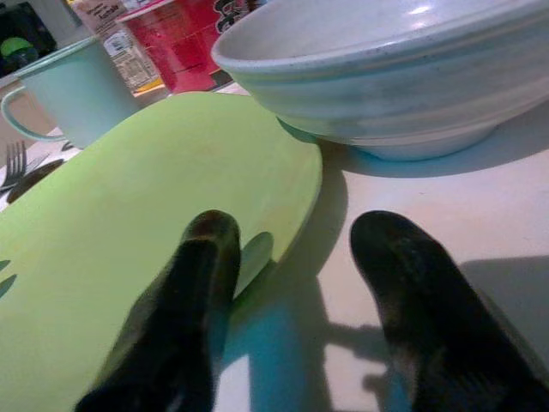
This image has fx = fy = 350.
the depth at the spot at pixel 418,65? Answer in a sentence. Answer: The spot at pixel 418,65 lies at roughly 81 millimetres from the camera.
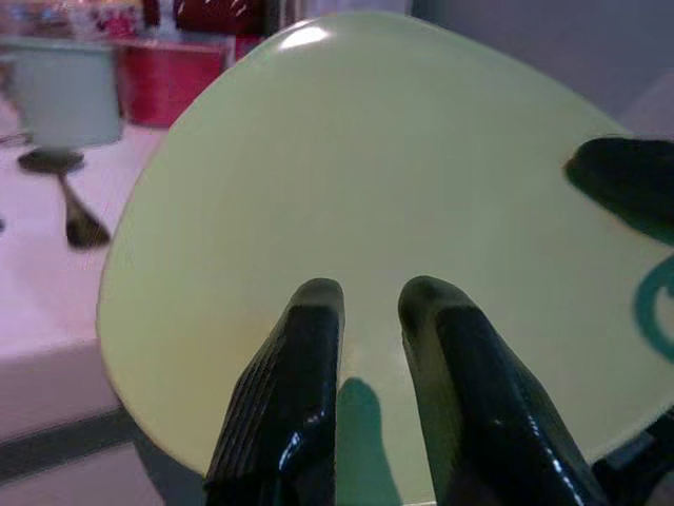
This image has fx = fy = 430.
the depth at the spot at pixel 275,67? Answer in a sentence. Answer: The spot at pixel 275,67 lies at roughly 192 millimetres from the camera.
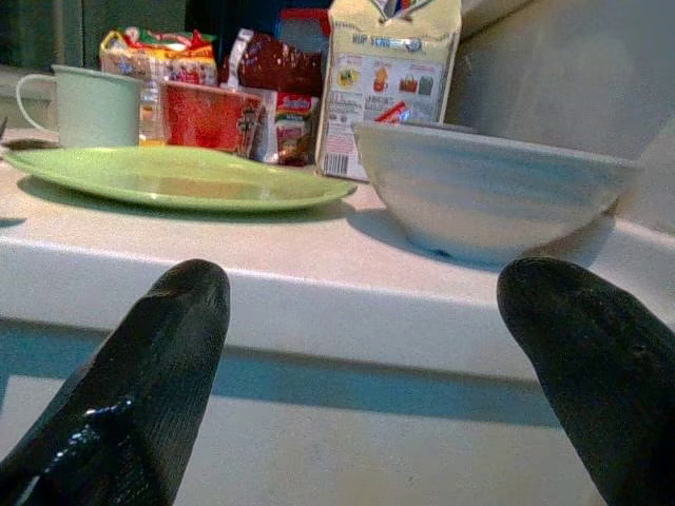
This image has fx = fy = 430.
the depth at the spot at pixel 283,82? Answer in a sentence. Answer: The spot at pixel 283,82 lies at roughly 577 millimetres from the camera.
